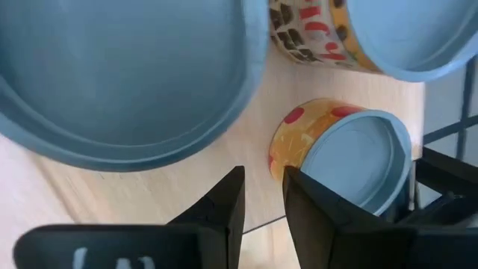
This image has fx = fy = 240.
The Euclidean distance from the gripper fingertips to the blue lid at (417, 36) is 3.0 inches.
